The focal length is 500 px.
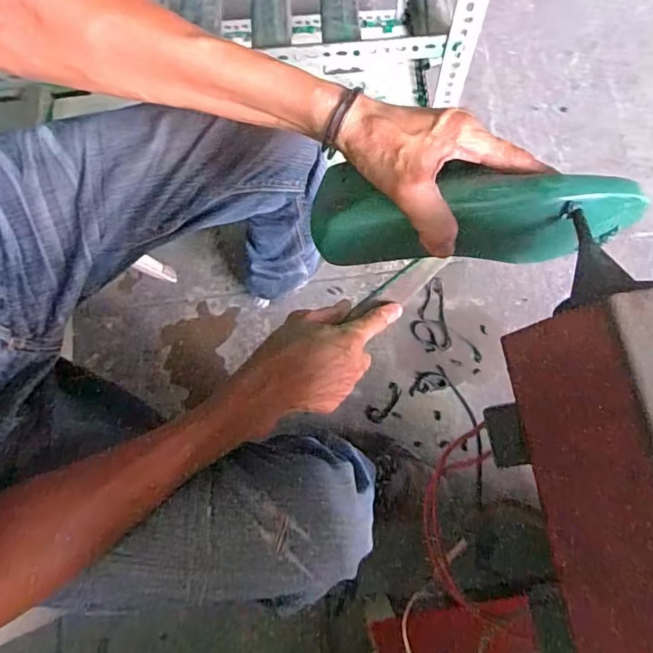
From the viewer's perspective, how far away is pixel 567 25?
1050 millimetres

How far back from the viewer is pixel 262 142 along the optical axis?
488mm

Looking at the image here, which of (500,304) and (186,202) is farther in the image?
(500,304)

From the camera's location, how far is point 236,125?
1.540 ft

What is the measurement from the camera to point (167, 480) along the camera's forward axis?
385 millimetres

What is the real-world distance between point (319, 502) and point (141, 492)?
127 millimetres

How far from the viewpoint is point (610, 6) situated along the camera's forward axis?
1.05 metres

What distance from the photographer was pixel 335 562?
384mm

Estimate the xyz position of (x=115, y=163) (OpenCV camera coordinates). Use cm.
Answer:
(-19.5, -15.4, 46.2)

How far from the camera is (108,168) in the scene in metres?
0.46

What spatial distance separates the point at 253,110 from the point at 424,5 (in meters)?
0.46

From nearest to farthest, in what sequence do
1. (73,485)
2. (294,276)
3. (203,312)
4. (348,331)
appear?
(73,485) → (348,331) → (294,276) → (203,312)

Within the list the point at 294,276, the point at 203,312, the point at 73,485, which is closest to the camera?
the point at 73,485

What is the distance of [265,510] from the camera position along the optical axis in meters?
0.38

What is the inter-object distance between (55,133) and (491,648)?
0.69 metres

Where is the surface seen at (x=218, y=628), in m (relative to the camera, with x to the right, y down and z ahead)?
(-0.198, 0.560, 1.026)

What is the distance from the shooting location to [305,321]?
43.9 centimetres

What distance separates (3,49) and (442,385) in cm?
77.4

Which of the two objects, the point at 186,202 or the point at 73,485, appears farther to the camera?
the point at 186,202

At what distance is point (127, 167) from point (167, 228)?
2.89 inches

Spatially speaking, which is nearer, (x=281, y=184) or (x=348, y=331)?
(x=348, y=331)

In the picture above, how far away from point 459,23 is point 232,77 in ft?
1.27

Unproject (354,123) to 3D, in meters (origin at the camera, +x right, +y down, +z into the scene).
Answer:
(0.018, -0.132, 0.307)
